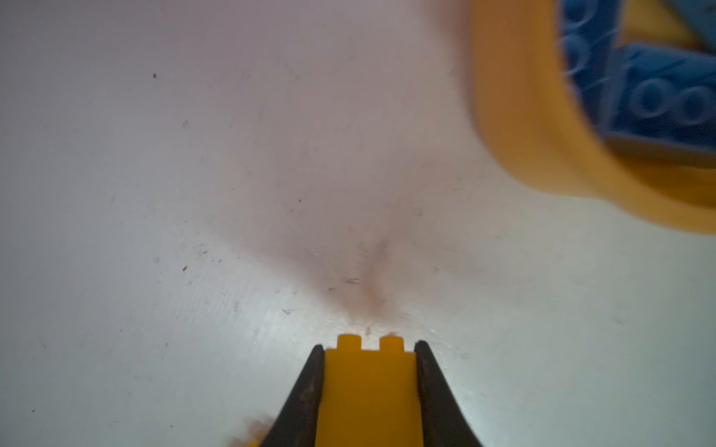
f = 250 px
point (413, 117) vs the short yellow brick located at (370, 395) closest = short yellow brick located at (370, 395)
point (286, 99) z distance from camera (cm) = 12.5
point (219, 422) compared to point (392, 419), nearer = point (392, 419)
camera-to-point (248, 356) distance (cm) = 13.6
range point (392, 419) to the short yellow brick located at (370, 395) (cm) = 0.9
